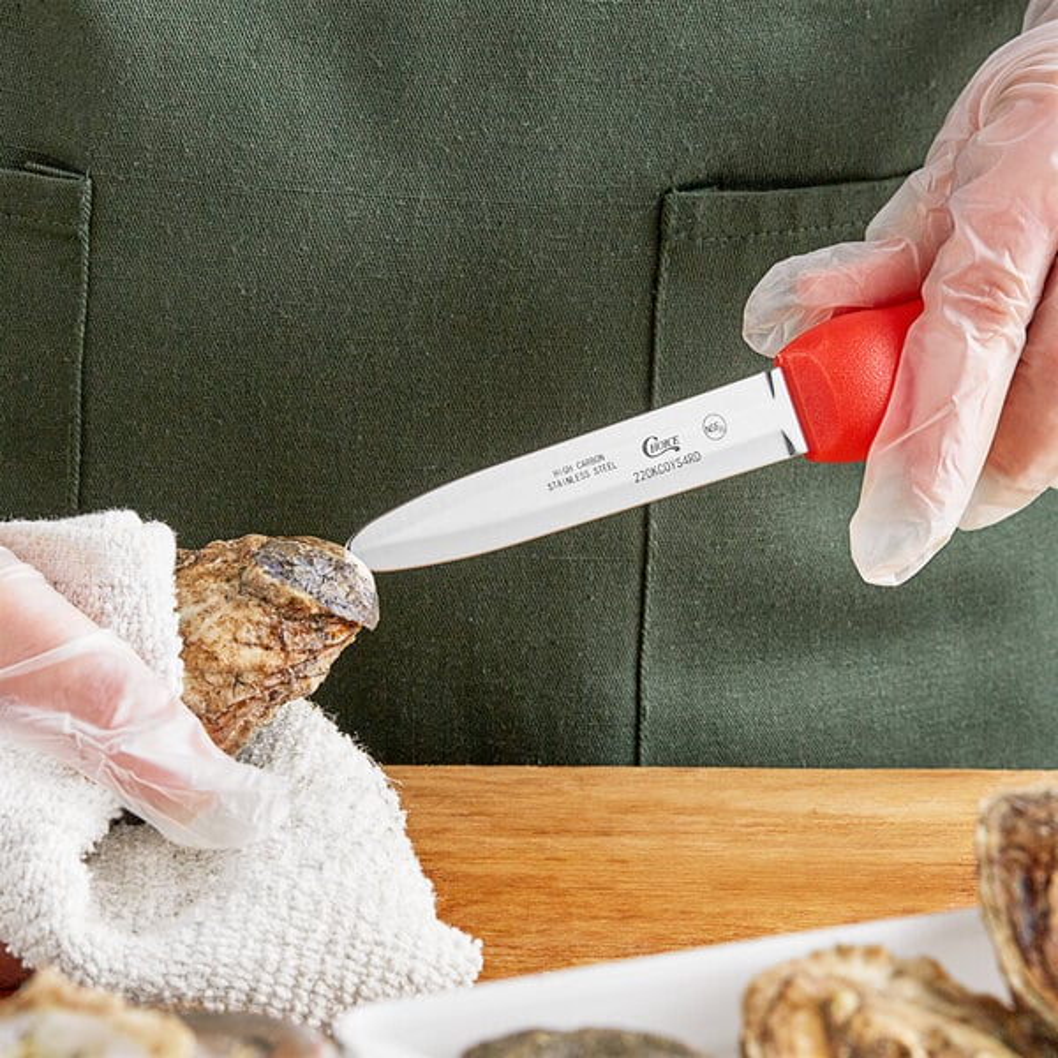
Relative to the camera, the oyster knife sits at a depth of 20.3 inches.
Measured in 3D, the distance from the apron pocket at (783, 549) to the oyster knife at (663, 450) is 5.2 inches.
